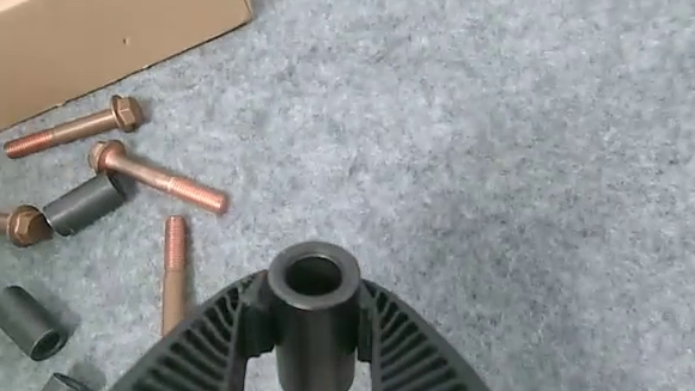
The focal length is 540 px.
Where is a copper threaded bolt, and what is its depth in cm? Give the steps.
Pixel: (125, 115)
Opposite edges: (15, 138), (140, 109)
Apparent size = √((140 − 15)² + (138 − 109)²) = 128 px
Physical size ≈ 6.9 cm
Distance = focal length × physical size / apparent size = 540 × 6.9 / 128 = 29.1 cm
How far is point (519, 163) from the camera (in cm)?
25.6
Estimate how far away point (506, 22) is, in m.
0.291
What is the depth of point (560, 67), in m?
0.275
